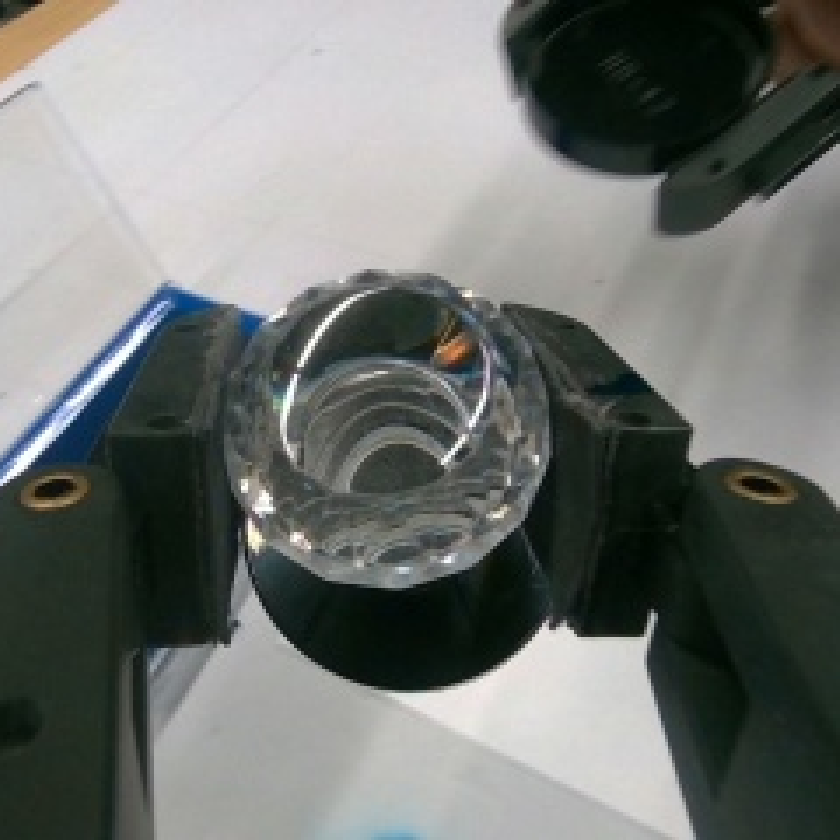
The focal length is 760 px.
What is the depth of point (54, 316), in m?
0.31
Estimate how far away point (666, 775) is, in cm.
18.6
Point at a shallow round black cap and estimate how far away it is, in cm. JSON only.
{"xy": [645, 75], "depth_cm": 17.1}
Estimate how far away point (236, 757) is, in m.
0.20
